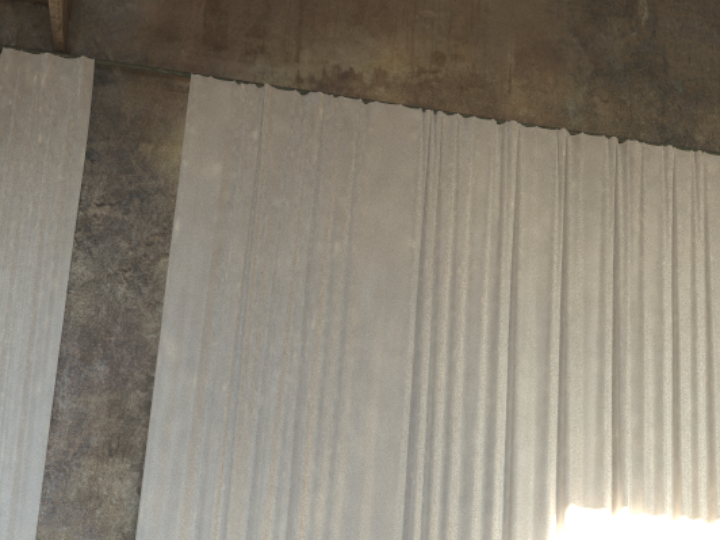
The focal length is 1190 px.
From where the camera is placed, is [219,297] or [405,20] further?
[405,20]

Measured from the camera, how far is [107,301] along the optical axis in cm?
1199

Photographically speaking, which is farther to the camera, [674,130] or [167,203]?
[674,130]

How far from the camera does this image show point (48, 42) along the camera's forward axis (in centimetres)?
1312

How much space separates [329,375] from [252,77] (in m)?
3.49

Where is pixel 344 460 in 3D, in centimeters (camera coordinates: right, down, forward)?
(-15, 184, 1151)

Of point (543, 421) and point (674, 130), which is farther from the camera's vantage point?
point (674, 130)

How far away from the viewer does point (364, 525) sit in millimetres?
11248

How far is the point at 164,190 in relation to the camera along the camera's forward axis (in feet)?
41.4

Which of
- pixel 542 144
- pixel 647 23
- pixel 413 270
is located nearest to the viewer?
pixel 413 270

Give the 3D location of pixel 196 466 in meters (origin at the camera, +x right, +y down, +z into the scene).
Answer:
(-1.57, 1.86, 11.30)

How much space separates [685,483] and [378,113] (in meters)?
5.06

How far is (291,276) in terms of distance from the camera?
12214mm

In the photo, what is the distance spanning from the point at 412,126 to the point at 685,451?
4.48 metres

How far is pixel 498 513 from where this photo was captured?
38.1ft

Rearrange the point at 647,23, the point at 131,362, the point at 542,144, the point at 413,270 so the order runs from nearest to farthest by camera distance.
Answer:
the point at 131,362 → the point at 413,270 → the point at 542,144 → the point at 647,23

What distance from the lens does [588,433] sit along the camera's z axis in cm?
1208

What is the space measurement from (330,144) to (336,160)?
0.18 m

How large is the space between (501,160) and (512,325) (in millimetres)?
1885

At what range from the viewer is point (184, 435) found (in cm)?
1134

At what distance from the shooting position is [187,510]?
1103 centimetres

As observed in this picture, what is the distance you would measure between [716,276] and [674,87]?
243cm

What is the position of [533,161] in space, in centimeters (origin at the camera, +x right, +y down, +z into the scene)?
(187, -112, 1334)
